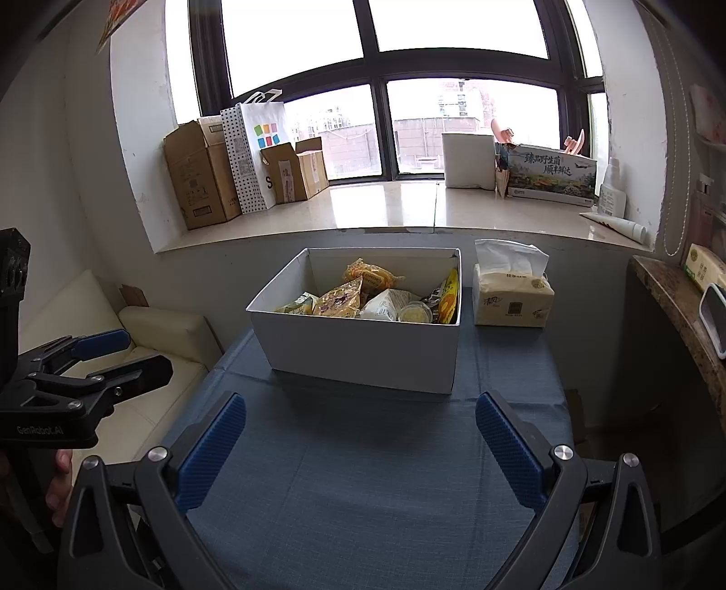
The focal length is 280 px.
Operator: Estimate how far from the lens the small round cup seen at (415,313) is.
A: 403 millimetres
B: 88 millimetres
C: 146 millimetres
D: 242 millimetres
Robot: A: 403 millimetres
Operator: Compute the depth of the printed carton seen at (551,174) in camera coordinates.
A: 580 millimetres
B: 992 millimetres
C: 340 millimetres
D: 1696 millimetres
Robot: A: 580 millimetres
Operator: Distance of the tissue pack seen at (510,295) from the lens?
A: 253 millimetres
B: 399 millimetres
Robot: B: 399 millimetres
Operator: What is the distance between the camera and the paper bag seen at (256,154)?
A: 168 millimetres
B: 78 millimetres
C: 773 millimetres
D: 361 millimetres
Robot: C: 773 millimetres
Operator: I'd like the distance from the camera to the blue-clothed table seen at (363,490).
A: 465 millimetres
B: 266 millimetres
Robot: B: 266 millimetres
Operator: Where along the depth axis is the spot at pixel (250,181), counting from the camera?
A: 475 millimetres
B: 827 millimetres
Robot: B: 827 millimetres
